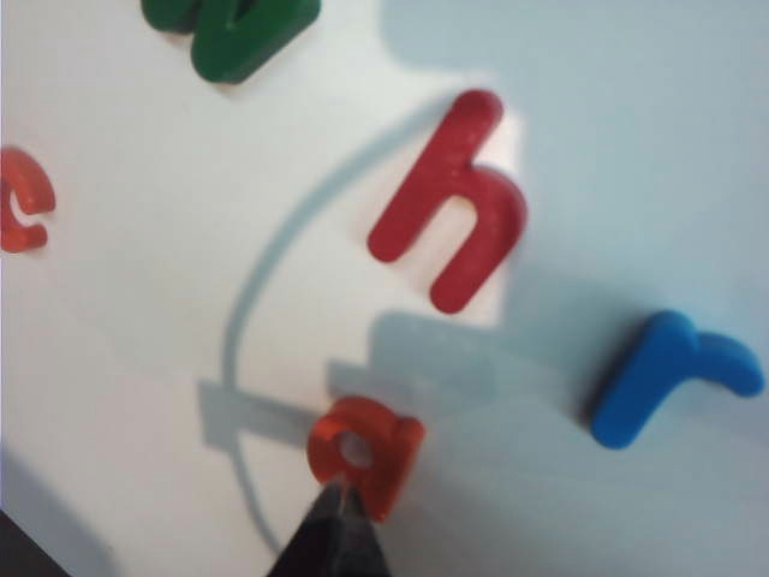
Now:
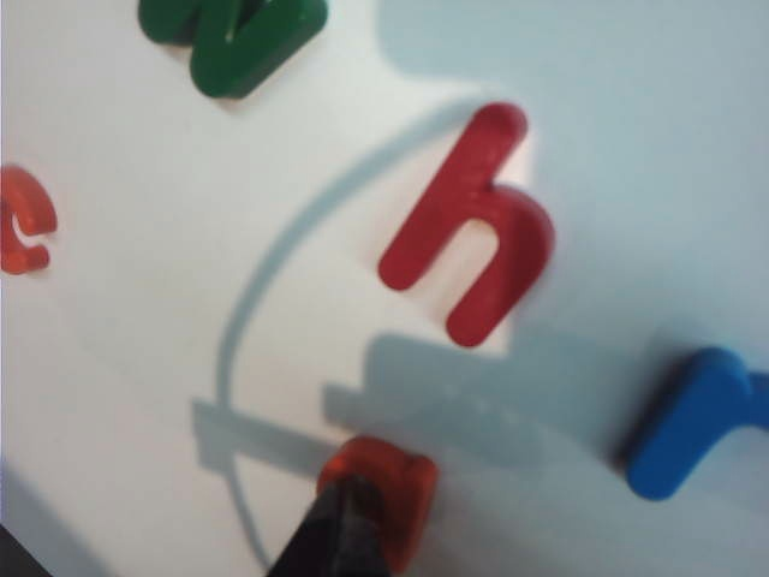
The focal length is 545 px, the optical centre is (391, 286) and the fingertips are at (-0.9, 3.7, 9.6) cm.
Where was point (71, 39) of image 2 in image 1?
[74, 26]
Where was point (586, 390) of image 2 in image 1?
[555, 351]
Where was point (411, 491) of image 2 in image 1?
[400, 449]
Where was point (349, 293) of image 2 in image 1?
[341, 267]
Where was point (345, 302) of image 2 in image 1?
[338, 276]
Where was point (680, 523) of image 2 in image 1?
[638, 470]
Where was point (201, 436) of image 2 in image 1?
[206, 417]
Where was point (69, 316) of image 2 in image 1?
[68, 295]
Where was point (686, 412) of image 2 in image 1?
[642, 366]
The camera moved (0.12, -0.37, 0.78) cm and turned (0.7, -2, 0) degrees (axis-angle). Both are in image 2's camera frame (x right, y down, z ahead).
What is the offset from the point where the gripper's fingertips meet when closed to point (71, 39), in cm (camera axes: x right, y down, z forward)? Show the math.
In image 1: (74, 26)
Lens distortion: small
With the camera's turn undone = (74, 26) rotated by (-0.7, 2, 0) degrees = (101, 39)
Disparity in x = 101 − 71 = 30 px
Pixels from centre = 101 − 391 = -290 px
Depth = (focal length × move right − pixels from centre × move ahead) / disparity = (545 × 0.12 − (-290) × 0.78) / 30 = (65.4 − (-226.2)) / 30 = 291.6 / 30 = 9.7 cm
Right of the camera = (x − centre x) × depth / focal length = (71 − 391) × 9.7 / 545 = -5.7 cm
Down from the camera = (y − centre y) × depth / focal length = (39 − 286) × 9.7 / 545 = -4.4 cm
Offset = (right, down, depth) − fingertips = (-5.7, -4.4, 9.7) − (-0.9, 3.7, 9.6) = (-4.8, -8.1, 0.1) cm
Would the fingertips close on that exact spot? no
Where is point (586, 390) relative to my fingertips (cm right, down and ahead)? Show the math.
In image 1: (555, 351)
Lens distortion: small
With the camera's turn undone = (555, 351) rotated by (-0.7, 2, 0) degrees = (576, 359)
Disparity in y = 359 − 390 = -31 px
Pixels from centre = 359 − 286 = 73 px
Depth = (focal length × move down − pixels from centre × move ahead) / disparity = (545 × (-0.37) − 73 × 0.78) / (-31) = (-201.65 − 56.94) / (-31) = -258.59 / (-31) = 8.3 cm
Right of the camera = (x − centre x) × depth / focal length = (586 − 391) × 8.3 / 545 = 3.0 cm
Down from the camera = (y − centre y) × depth / focal length = (390 − 286) × 8.3 / 545 = 1.6 cm
Offset = (right, down, depth) − fingertips = (3.0, 1.6, 8.3) − (-0.9, 3.7, 9.6) = (3.9, -2.1, -1.3) cm
Would the fingertips close on that exact spot? no
